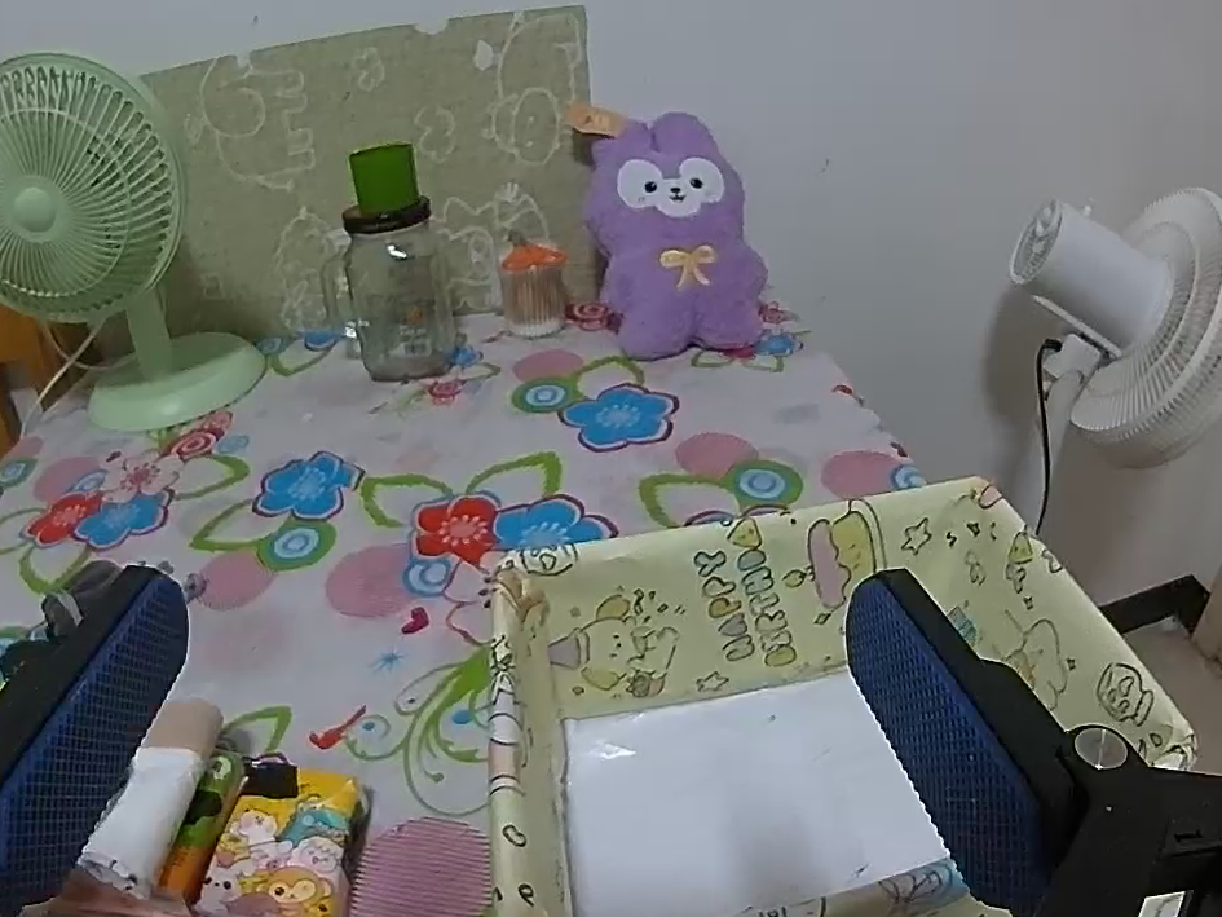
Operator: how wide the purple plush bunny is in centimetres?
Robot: 12.1 centimeters.
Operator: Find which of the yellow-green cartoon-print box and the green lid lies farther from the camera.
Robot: The green lid.
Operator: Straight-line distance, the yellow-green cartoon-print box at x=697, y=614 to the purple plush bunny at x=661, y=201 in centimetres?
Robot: 42.4 centimeters.
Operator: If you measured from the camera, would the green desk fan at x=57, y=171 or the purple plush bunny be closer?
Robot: The green desk fan.
